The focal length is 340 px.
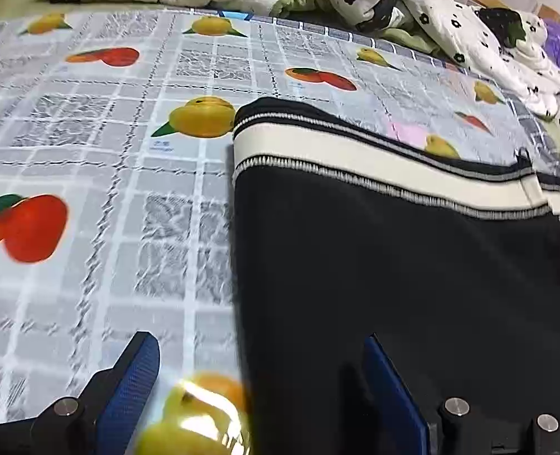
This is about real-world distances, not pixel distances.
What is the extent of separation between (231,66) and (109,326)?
0.982ft

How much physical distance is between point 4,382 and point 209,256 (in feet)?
0.40

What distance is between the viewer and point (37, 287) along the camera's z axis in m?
0.14

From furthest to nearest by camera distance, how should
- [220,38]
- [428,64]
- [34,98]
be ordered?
[428,64]
[220,38]
[34,98]

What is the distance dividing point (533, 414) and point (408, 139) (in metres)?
0.28

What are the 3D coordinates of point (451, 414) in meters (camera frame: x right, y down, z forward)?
(0.043, 0.045, 0.068)

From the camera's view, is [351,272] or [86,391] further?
[351,272]

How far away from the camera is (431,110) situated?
0.40 metres

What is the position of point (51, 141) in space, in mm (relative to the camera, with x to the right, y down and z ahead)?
(-167, -67, 208)

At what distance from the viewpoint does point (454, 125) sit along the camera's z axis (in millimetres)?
397

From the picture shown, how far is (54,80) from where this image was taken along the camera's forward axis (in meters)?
0.26

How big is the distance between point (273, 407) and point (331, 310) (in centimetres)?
4.8

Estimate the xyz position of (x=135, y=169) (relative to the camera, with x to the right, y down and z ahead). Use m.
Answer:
(-0.094, -0.039, 0.208)

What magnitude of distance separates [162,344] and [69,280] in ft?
0.19

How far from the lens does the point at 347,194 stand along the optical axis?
0.19 m

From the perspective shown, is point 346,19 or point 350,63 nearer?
point 350,63

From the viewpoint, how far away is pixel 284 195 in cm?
17.8

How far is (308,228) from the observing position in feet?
0.55

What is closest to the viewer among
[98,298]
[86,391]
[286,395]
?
[86,391]

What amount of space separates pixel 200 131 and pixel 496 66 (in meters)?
0.77

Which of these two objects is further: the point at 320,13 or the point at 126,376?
the point at 320,13

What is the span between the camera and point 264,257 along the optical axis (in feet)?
0.52

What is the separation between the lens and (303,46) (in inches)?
17.14
